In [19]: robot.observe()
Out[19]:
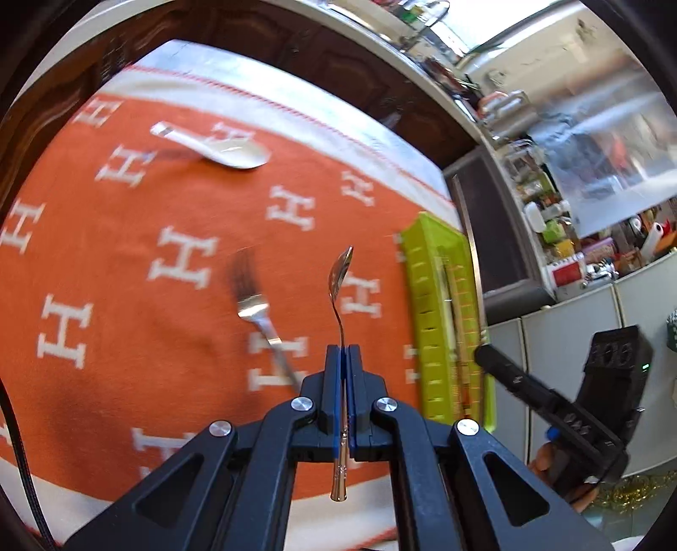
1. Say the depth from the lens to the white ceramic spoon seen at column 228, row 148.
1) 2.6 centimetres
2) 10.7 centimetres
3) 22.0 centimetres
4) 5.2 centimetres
3
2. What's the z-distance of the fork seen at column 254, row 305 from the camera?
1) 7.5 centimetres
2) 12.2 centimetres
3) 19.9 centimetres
3
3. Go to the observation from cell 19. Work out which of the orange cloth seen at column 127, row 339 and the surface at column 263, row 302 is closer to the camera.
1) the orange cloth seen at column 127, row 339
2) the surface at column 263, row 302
1
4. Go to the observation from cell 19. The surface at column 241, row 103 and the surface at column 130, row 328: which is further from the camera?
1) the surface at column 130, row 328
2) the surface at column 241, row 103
2
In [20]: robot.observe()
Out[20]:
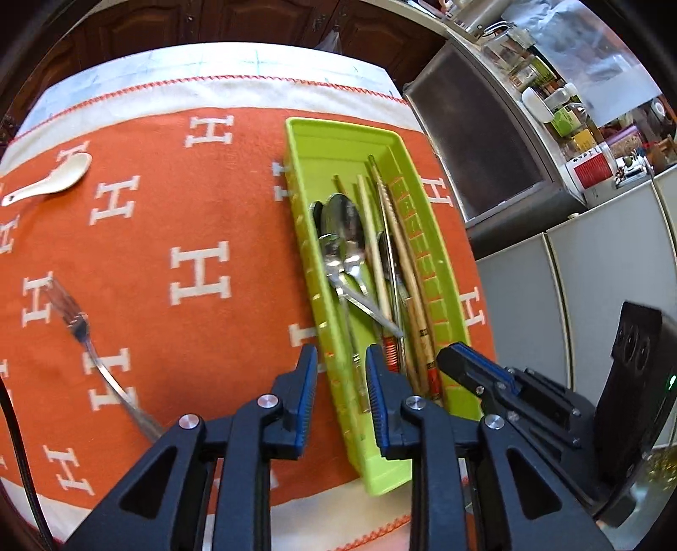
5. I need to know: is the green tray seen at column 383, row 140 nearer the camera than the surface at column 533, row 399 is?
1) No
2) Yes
1
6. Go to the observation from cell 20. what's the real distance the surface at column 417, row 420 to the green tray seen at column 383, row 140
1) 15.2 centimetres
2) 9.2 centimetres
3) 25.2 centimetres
3
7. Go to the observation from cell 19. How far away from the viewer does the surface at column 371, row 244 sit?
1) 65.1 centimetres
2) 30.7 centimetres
2
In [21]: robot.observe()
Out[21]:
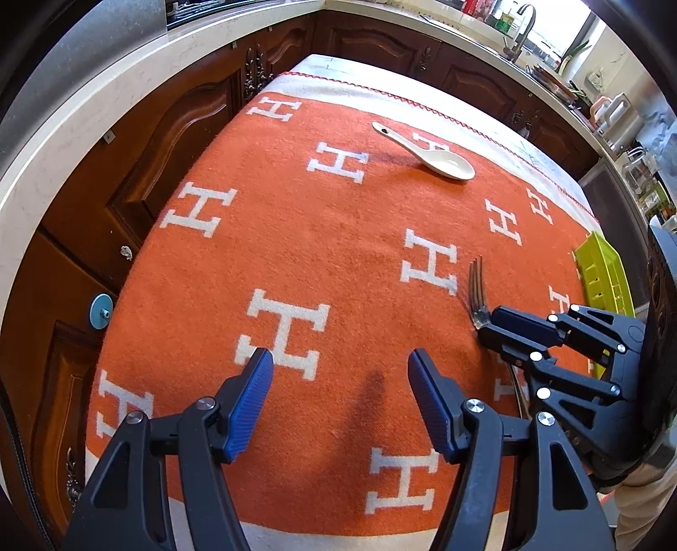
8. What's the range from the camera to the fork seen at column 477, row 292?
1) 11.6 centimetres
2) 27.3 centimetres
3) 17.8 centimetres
3
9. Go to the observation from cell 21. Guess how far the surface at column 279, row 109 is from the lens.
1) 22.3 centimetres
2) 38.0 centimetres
1
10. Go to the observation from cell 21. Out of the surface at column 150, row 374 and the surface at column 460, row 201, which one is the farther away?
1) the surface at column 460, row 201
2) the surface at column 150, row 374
1
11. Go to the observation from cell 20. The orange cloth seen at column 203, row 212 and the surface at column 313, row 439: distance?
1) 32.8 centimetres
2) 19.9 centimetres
2
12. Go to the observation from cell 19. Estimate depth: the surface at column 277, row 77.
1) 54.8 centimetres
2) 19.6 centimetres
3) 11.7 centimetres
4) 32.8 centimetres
4
